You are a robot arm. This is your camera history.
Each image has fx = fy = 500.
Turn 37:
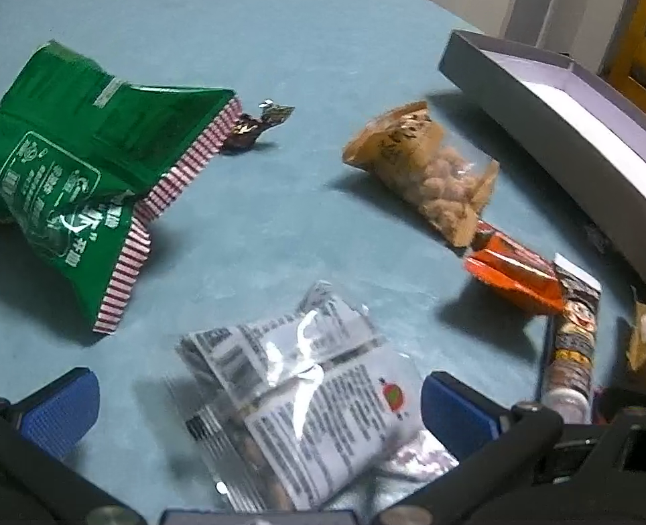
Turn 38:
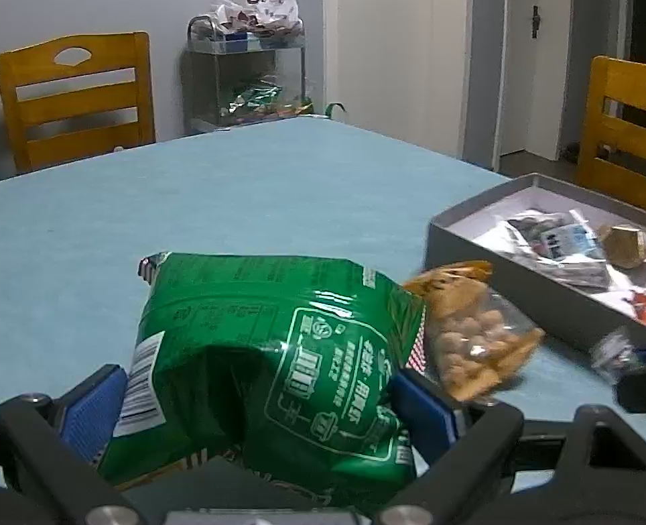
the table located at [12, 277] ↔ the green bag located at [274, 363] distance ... 13.4 in.
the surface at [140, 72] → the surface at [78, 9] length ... 11.4 in.
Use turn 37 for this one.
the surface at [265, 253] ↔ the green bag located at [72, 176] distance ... 4.1 in.
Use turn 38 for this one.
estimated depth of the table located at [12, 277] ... 13.9 in.
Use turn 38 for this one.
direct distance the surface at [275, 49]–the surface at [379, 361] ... 61.3 in.
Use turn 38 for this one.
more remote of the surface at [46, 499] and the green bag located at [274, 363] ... The green bag located at [274, 363].
